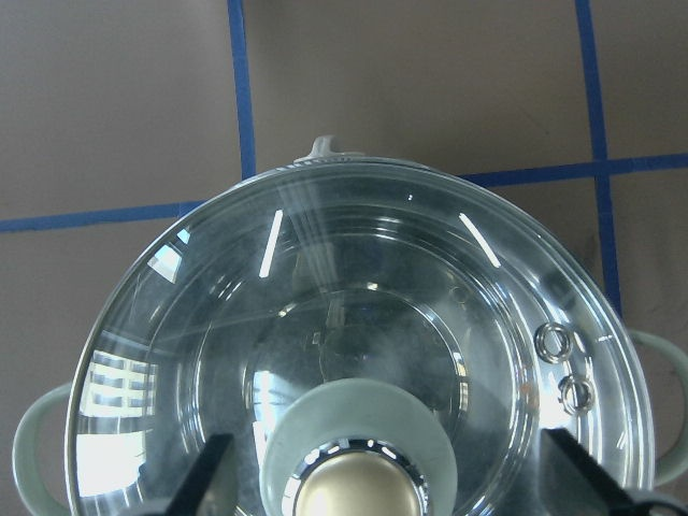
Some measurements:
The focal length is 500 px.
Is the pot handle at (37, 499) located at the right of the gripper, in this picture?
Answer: No.
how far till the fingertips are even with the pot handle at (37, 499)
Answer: 6 centimetres.
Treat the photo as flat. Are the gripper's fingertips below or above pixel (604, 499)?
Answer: Above.
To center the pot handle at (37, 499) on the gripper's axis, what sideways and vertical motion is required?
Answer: 15 centimetres left / 6 centimetres down.
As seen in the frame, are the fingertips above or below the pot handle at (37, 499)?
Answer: Above.
